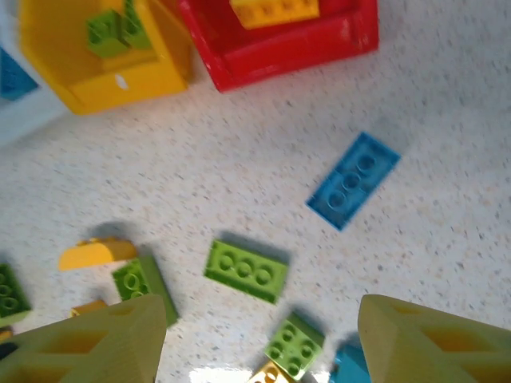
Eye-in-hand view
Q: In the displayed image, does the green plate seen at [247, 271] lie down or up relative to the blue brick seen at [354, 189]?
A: Down.
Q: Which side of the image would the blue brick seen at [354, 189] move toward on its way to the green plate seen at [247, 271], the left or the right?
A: Left.
